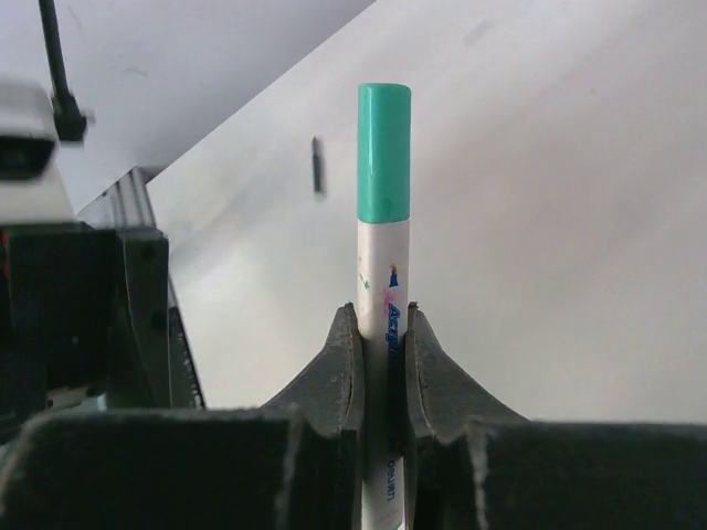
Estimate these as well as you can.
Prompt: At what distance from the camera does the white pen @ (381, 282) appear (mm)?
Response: Approximately 110 mm

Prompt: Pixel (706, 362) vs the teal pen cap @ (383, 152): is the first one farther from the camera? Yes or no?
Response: Yes

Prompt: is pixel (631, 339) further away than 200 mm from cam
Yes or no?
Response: Yes

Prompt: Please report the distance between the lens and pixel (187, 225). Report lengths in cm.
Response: Approximately 70.4 cm

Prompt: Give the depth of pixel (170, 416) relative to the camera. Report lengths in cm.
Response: Approximately 3.5 cm

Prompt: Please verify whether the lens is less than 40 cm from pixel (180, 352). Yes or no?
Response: No

